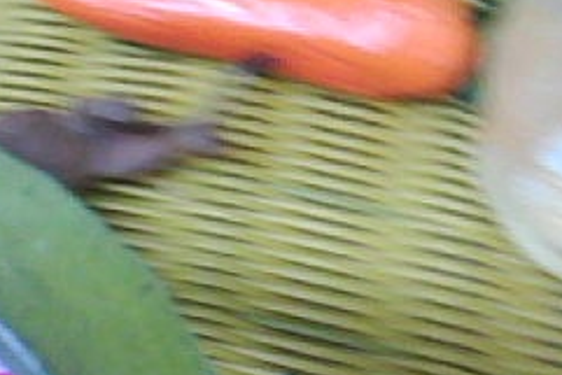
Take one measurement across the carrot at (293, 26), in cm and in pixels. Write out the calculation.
Actual span ≈ 13.2 cm
Endpoints: (56, 8), (477, 41)
Apparent span = sqrt((477 - 56)^2 + (41 - 8)^2) = 422 px
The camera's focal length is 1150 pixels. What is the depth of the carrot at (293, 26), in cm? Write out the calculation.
Depth = focal length * actual span / apparent span = 1150 * 13.2 / 422 = 36.0 cm
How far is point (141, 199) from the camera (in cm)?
36.5
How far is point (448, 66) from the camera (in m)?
0.351
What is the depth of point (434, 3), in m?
0.349
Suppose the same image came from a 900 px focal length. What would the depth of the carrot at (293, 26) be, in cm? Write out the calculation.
Depth = focal length * actual span / apparent span = 900 * 13.2 / 422 = 28.2 cm
